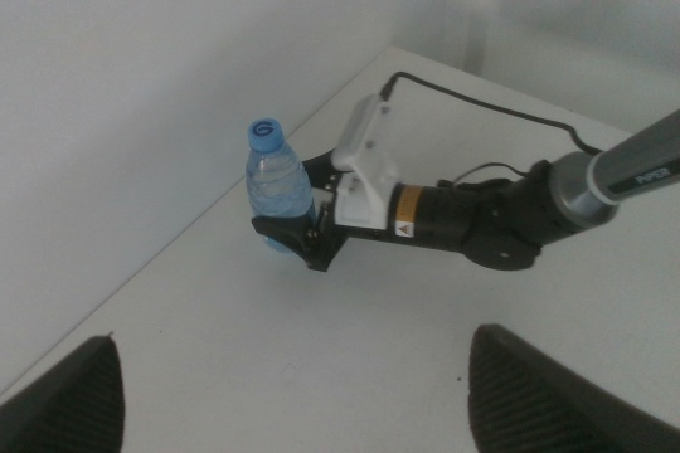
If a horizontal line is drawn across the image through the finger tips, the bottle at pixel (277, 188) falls above it.
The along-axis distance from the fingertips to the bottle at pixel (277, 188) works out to 16.6 inches.
